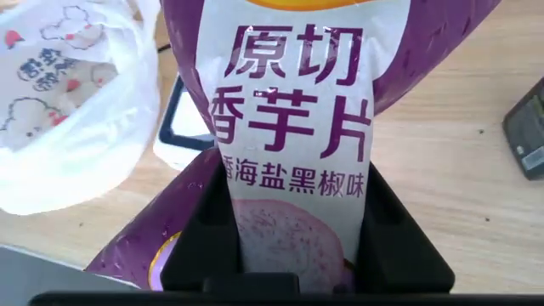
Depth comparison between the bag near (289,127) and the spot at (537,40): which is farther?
spot at (537,40)
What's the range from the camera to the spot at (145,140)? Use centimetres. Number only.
35.0
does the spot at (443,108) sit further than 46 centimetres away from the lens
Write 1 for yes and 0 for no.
0
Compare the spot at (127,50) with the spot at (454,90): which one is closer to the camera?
spot at (454,90)
